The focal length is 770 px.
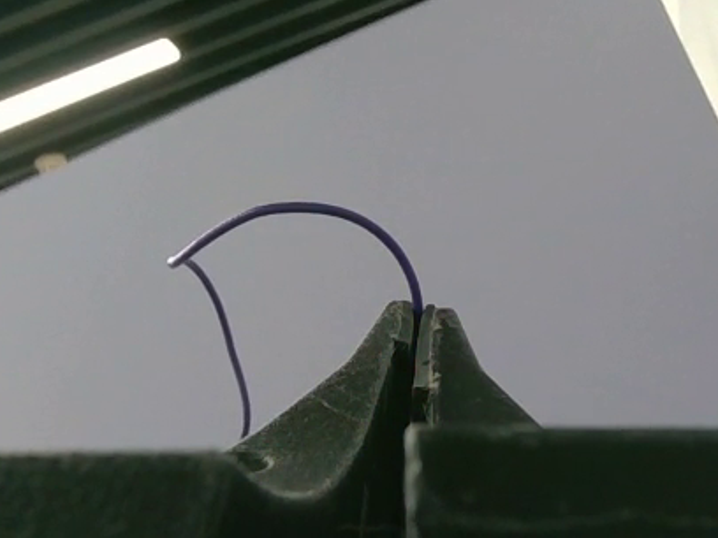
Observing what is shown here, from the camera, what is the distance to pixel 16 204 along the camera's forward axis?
895 millimetres

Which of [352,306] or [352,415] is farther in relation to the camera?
[352,306]

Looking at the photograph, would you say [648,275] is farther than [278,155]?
No

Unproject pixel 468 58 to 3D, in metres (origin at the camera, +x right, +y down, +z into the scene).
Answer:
(0.115, -0.219, 0.778)

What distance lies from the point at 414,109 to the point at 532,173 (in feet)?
0.460

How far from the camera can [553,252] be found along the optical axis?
74.2 centimetres

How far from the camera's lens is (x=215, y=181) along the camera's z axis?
2.749ft

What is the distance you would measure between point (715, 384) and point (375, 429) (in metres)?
0.701

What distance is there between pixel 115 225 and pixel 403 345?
793 millimetres

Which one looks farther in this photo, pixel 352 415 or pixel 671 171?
pixel 671 171

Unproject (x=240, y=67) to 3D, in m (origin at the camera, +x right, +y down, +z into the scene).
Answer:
(-0.366, -0.634, 2.425)

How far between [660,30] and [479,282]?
0.316 meters

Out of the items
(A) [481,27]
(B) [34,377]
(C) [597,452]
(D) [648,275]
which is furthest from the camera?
(B) [34,377]

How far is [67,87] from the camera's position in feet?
7.343

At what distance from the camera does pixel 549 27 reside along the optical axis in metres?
0.760

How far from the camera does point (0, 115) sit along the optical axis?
2.248 meters

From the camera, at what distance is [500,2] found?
775mm

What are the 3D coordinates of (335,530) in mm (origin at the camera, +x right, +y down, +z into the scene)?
(-1, 16, 50)

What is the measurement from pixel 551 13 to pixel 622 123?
13.9 centimetres

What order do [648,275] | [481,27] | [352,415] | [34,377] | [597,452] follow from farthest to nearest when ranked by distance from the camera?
[34,377] > [481,27] > [648,275] > [352,415] > [597,452]

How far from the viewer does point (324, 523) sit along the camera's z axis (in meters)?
0.047

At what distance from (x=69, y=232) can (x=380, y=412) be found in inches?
33.35

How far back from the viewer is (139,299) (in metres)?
0.848
